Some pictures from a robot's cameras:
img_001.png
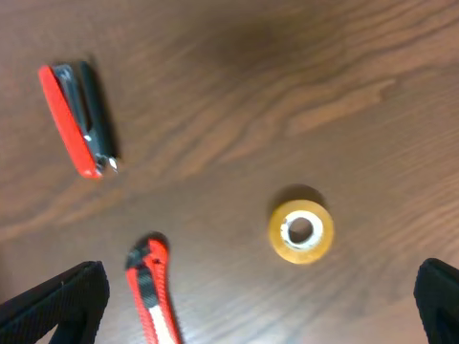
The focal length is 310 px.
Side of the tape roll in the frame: right.
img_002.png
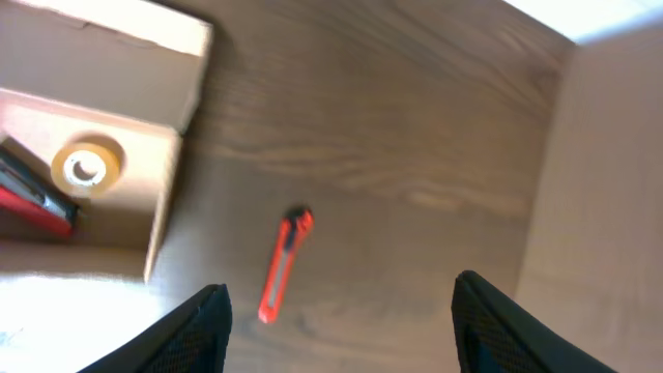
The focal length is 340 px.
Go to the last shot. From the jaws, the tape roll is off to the left as seen in the photo.
